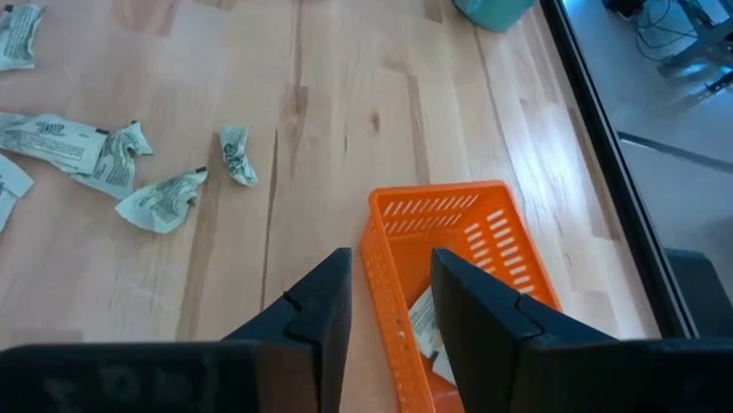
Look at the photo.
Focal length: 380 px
### From the camera's view, which way should the gripper move to reach the pale green packet at column 154, row 208: left or right?
left

### Suppose a half-photo thumbnail must include the pale green packet at column 154, row 208. Which half, left or right, should it show?
left

